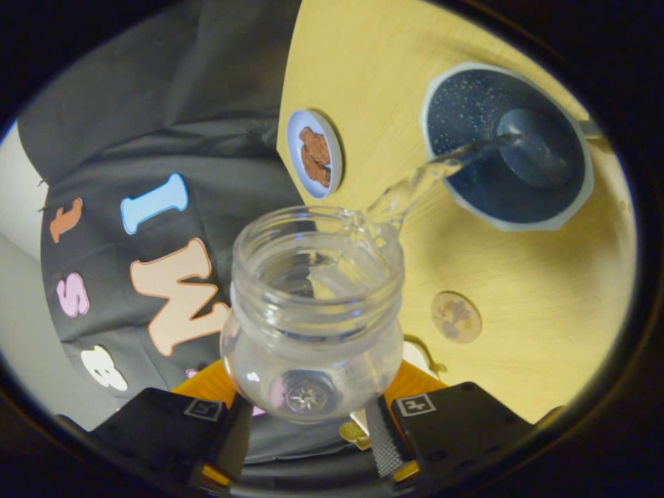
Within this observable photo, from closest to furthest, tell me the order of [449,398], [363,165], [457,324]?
[449,398] → [457,324] → [363,165]

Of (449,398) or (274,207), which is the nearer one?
(449,398)

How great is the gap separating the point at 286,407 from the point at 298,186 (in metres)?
0.61

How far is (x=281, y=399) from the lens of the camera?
2.96 inches

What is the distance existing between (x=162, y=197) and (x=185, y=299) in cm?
41.6

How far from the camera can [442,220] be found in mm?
220

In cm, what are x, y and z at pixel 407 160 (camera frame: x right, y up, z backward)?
(8.6, 11.4, -22.7)

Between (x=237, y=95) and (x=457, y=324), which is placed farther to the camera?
(x=237, y=95)

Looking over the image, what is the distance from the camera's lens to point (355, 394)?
78 mm

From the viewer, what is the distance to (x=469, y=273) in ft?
0.67

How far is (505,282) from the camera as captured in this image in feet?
0.54

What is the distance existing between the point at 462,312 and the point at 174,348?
73.9cm

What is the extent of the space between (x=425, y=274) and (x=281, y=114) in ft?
1.68

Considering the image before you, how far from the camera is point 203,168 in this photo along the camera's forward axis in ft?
2.15

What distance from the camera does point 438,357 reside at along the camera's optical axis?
0.28 metres

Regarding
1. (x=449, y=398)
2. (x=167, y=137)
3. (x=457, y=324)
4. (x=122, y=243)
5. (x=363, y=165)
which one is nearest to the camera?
(x=449, y=398)

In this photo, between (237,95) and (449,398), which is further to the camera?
(237,95)

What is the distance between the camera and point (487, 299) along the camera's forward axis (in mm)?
187

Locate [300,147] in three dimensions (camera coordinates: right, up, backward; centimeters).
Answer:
(-6.3, 25.1, -44.1)

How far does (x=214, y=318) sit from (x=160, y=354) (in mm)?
259

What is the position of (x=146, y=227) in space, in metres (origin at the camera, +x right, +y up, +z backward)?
(-0.622, 0.094, -0.574)

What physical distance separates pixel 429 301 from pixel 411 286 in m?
0.04

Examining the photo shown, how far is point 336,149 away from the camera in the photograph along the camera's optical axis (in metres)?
0.31
